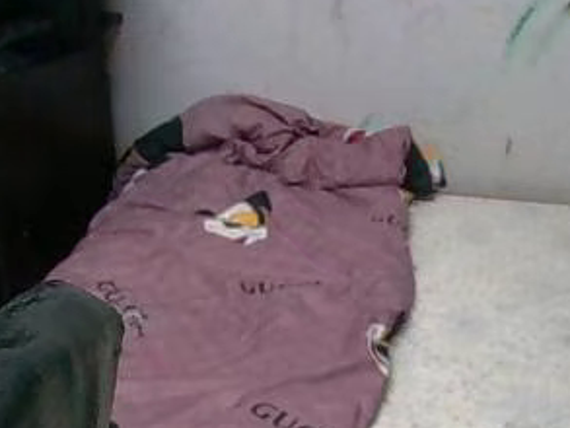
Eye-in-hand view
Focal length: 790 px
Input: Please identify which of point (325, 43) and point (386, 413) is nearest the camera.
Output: Point (386, 413)
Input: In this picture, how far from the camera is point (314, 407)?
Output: About 0.712 metres
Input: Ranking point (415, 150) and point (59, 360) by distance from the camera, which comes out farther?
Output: Point (415, 150)
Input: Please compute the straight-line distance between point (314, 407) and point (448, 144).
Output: About 0.671 metres
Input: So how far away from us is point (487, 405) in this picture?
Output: About 0.742 metres
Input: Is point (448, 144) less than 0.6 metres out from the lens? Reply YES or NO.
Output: NO
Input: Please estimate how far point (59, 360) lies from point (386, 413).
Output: About 0.688 metres
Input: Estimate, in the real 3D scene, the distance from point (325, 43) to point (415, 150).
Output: About 0.223 metres
